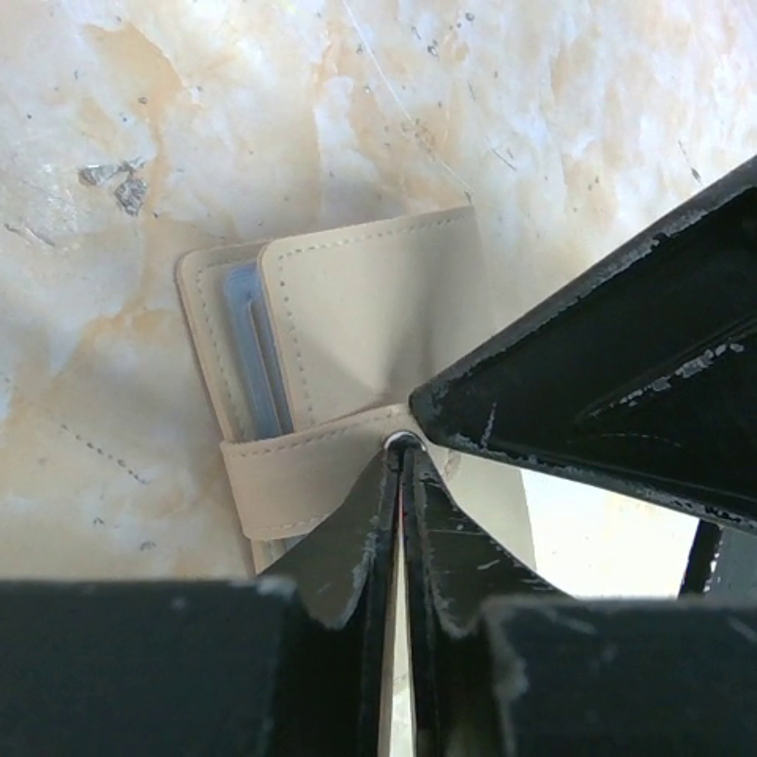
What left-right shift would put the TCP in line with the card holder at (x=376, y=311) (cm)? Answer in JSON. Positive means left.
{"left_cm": 0.5}
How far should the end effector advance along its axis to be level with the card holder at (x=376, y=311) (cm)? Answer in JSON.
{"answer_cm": 3.5}
